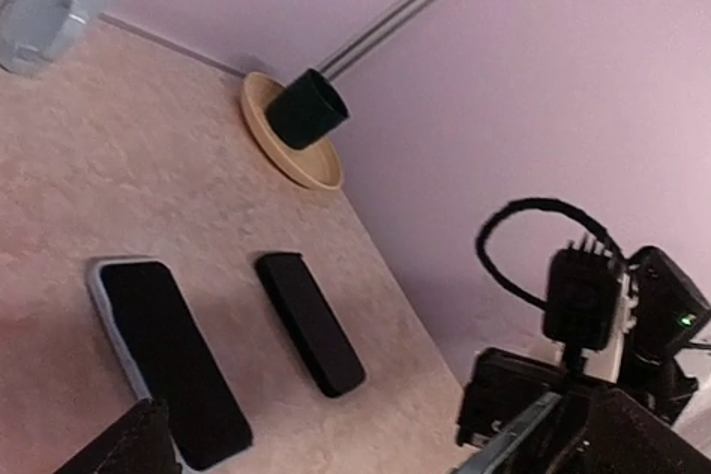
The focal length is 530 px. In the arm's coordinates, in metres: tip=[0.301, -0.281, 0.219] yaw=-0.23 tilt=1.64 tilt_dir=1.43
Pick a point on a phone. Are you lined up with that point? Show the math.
Phone: pixel (159, 345)
Going straight down, the gripper lands: below the image
Offset right in the image ~ 0.016 m
Offset up in the image ~ 0.181 m
Image right, in the arm's axes = (cos(yaw), sin(yaw)) = (cos(-0.23), sin(-0.23)) = (0.974, -0.228)
Image up, in the arm's axes = (-sin(yaw), cos(yaw)) = (0.228, 0.974)
Move = offset right * image right + offset up * image up = 0.016 * (0.974, -0.228) + 0.181 * (0.228, 0.974) = (0.057, 0.173) m
Goal = tip + move = (0.301, -0.281) + (0.057, 0.173) = (0.358, -0.108) m
Length of the move = sqrt(0.057**2 + 0.173**2) = 0.182 m
Lined up (within 0.02 m)? 0.182 >= 0.02, so no
